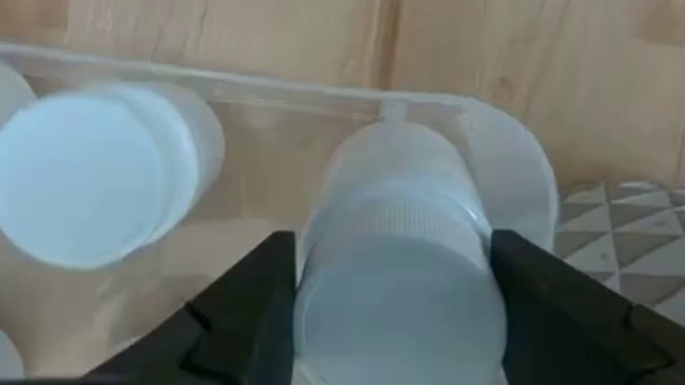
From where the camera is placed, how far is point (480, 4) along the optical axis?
18.5cm

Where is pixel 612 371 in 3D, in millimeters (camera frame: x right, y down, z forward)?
(30, 20, 64)

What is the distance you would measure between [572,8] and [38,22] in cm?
17.1

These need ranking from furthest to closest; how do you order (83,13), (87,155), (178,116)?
(83,13) → (178,116) → (87,155)

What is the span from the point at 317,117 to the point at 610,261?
9.8cm

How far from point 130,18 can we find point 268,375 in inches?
5.49

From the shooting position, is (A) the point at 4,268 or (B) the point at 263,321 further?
(A) the point at 4,268

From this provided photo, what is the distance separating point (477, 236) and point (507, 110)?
4.12 inches

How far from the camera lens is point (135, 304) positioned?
202 millimetres

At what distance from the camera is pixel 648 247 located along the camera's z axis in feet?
0.444

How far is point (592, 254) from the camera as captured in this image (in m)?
0.144

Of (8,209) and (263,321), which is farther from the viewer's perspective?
(8,209)

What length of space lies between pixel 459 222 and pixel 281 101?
0.104 meters

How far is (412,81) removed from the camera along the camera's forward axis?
0.189 m

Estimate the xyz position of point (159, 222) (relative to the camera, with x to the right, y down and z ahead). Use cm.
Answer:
(-4.1, 0.6, 13.1)

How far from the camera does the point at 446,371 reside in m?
0.095

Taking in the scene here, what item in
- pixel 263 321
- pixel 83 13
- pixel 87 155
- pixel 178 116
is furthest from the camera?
pixel 83 13

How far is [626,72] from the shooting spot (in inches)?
7.56

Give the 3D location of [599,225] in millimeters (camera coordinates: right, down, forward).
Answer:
(70, 9, 158)

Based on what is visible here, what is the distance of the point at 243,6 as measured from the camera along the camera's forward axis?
182 mm

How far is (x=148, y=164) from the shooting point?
0.124 meters

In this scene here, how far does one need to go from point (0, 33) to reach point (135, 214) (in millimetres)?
100
